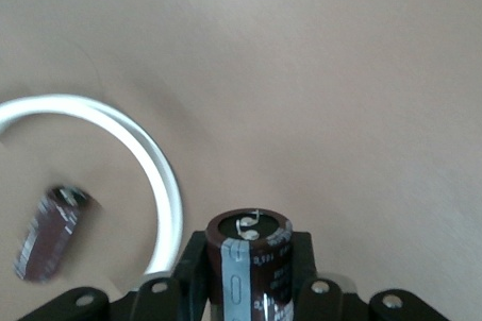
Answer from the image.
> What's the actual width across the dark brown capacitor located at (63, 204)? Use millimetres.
Around 27 mm
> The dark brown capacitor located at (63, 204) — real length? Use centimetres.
Around 6.6 cm
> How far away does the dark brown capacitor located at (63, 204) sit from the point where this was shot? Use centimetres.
Around 27.2 cm
